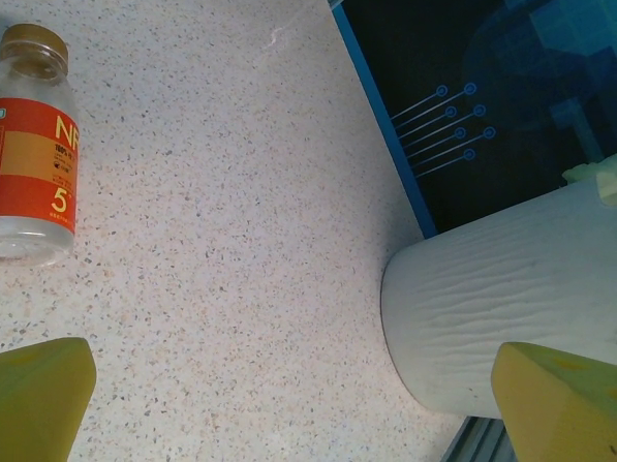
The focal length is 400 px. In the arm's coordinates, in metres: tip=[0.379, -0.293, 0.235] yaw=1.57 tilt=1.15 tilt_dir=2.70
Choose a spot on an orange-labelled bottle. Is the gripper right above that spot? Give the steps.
Orange-labelled bottle: at (16, 162)
Going straight down, the gripper lands at: (38, 399)
Error right in the image ≈ -0.057 m
Error up in the image ≈ 0.111 m
Image right, in the arm's axes = (cos(yaw), sin(yaw)) = (cos(1.57), sin(1.57)) = (0.001, 1.000)
Image up, in the arm's axes = (-sin(yaw), cos(yaw)) = (-1.000, 0.001)
Move = error right × image right + error up × image up = -0.057 × (0.001, 1.000) + 0.111 × (-1.000, 0.001) = (-0.111, -0.057) m
Goal = tip + move = (0.379, -0.293) + (-0.111, -0.057) = (0.268, -0.350) m
Distance to move = √((-0.111)² + (-0.057)²) = 0.125 m
Lined up (within 0.02 m)? 0.125 ≥ 0.02, so no
